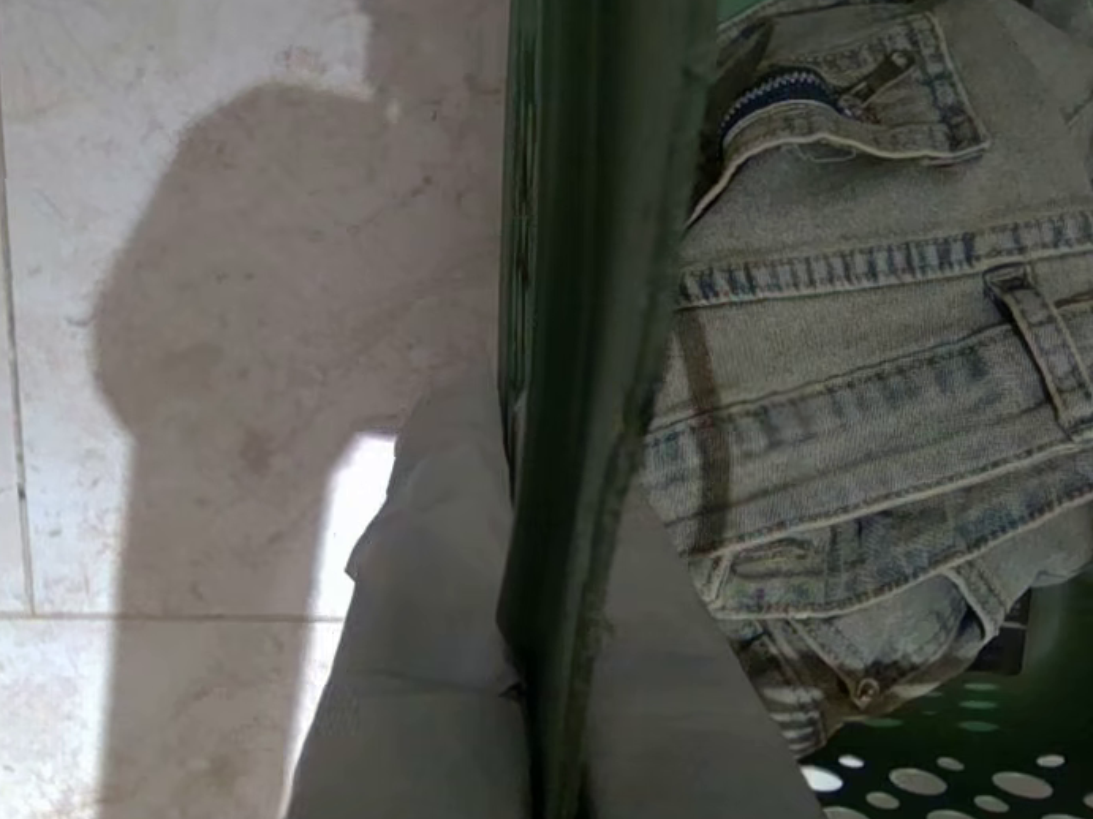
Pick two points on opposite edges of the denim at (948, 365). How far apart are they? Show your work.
Physical size ≈ 21.1 cm
Edge pixels: (755, 7), (1062, 576)
Size in pixels = √((1062 − 755)² + (576 − 7)²) = 647 px
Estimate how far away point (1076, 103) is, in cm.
32.0
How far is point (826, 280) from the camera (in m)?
0.30
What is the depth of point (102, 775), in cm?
53.0
